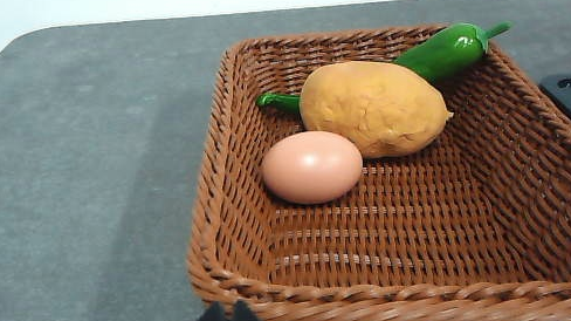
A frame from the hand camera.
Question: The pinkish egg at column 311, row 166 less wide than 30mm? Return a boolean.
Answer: False

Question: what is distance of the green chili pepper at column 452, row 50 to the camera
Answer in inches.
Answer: 14.3in

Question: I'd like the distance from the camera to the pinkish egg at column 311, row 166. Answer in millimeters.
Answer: 302mm

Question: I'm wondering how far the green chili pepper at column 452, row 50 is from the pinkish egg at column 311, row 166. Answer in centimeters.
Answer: 14.6cm

